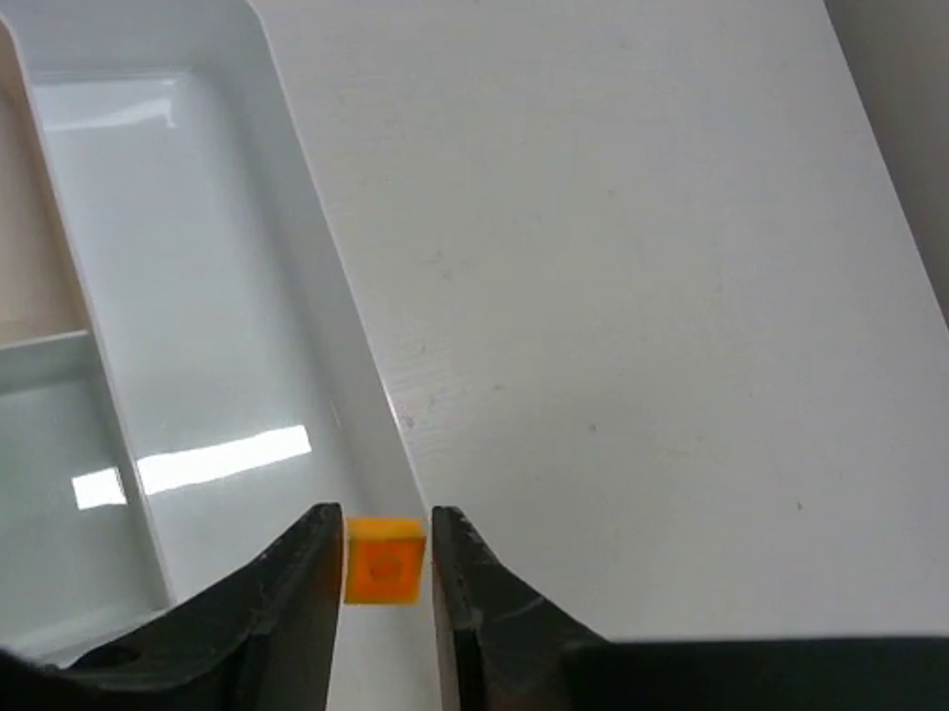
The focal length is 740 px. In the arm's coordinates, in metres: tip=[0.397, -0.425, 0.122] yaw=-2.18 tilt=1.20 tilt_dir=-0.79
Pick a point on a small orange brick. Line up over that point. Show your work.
Small orange brick: at (386, 561)
Spot straight below the gripper: (396, 521)
Error right in the picture ≈ -0.001 m
Error up in the picture ≈ -0.008 m
Picture right, in the arm's axes = (cos(yaw), sin(yaw)) = (cos(-2.18), sin(-2.18)) = (-0.572, -0.820)
Picture up, in the arm's axes = (-sin(yaw), cos(yaw)) = (0.820, -0.572)
Move = error right · picture right + error up · picture up = -0.001 · (-0.572, -0.820) + (-0.008) · (0.820, -0.572) = (-0.006, 0.005) m
New position = tip + move = (0.397, -0.425) + (-0.006, 0.005) = (0.391, -0.420) m
Distance to move = √((-0.006)² + 0.005²) = 0.008 m
Already lined up (within 0.02 m)? 0.008 < 0.02, so yes
